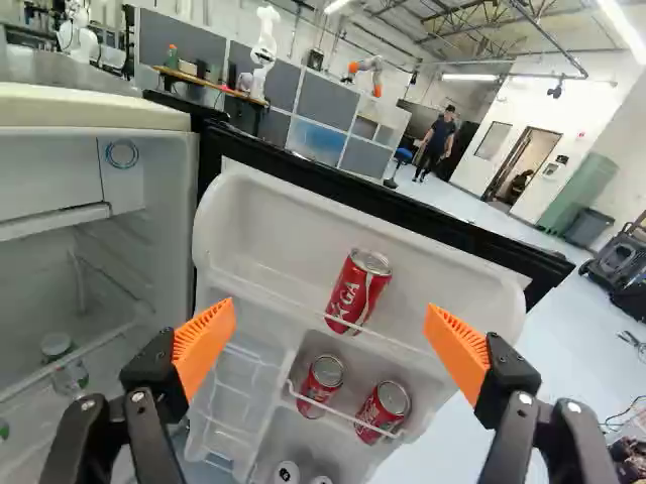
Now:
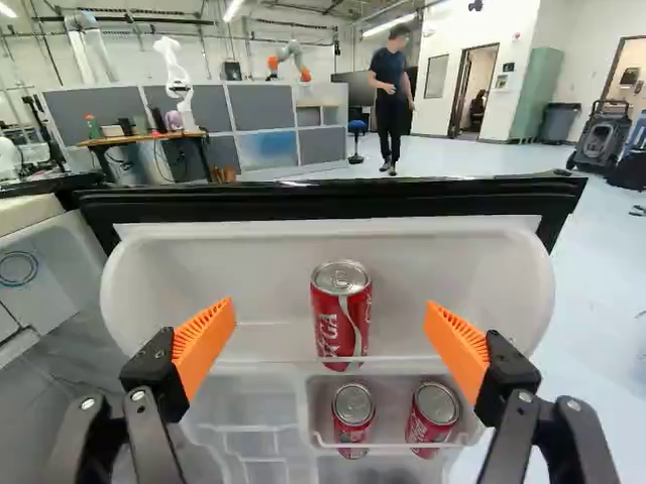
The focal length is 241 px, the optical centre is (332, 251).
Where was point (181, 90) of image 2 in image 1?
[264, 58]
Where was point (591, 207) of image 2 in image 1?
[585, 312]
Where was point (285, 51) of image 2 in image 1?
[368, 62]
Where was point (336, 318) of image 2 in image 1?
[358, 288]
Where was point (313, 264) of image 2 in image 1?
[353, 245]
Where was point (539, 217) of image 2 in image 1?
[530, 280]
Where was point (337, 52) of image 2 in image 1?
[412, 82]
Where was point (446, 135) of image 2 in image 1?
[480, 196]
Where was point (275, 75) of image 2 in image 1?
[350, 79]
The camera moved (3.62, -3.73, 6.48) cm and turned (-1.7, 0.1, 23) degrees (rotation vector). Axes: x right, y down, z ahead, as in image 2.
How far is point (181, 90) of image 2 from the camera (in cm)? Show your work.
Same point in image 1: (264, 58)
Lens distortion: small
With the camera's turn undone = (264, 58) rotated by (1.7, -0.1, -23) degrees = (189, 89)
Shift in x = 189 - 181 = 8 px, too small to triangulate
Depth by eye ~ 207.5 cm
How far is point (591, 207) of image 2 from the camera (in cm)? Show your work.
Same point in image 1: (585, 312)
Lens distortion: too large to triangulate
Depth by eye ~ 227.8 cm
